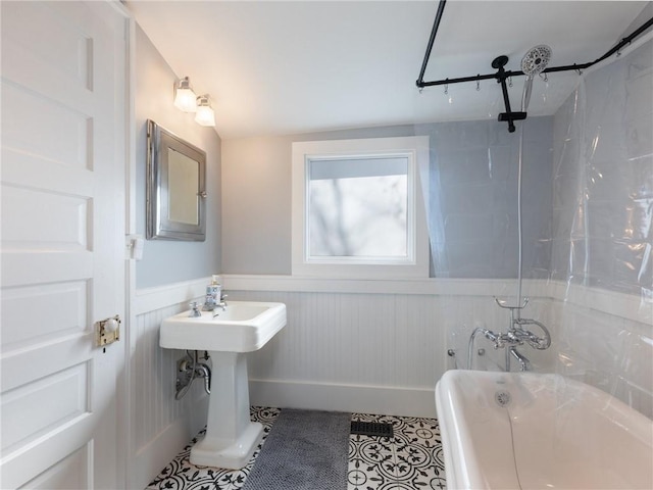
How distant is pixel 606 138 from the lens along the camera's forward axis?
1.06 metres

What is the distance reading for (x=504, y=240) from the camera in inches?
53.3

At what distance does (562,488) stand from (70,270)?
80.1 inches

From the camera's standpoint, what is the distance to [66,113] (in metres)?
1.00

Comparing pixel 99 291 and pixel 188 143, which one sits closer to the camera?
pixel 99 291

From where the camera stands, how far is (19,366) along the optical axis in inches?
33.7

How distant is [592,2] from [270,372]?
2590 millimetres

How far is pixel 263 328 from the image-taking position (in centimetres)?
142

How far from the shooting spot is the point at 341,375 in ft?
6.50

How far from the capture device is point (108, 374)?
1.16 metres

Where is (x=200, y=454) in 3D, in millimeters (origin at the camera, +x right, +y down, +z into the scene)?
(-666, 1107, 1473)

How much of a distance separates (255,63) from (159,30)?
452mm

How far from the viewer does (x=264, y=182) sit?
2049mm

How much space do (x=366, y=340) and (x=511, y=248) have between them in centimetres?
108

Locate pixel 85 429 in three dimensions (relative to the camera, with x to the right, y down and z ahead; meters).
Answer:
(-0.92, 0.70, 1.07)

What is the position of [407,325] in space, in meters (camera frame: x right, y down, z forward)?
(0.55, 0.55, 1.90)

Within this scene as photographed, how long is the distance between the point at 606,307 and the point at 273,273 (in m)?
1.76

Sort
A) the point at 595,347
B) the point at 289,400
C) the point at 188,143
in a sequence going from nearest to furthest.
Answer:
the point at 595,347 < the point at 188,143 < the point at 289,400

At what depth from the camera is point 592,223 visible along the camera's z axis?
109cm

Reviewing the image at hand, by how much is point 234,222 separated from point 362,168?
104 cm

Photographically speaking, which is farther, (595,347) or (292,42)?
(292,42)

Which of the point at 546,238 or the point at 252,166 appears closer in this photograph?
the point at 546,238

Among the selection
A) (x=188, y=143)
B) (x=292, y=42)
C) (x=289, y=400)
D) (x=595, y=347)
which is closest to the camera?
(x=595, y=347)
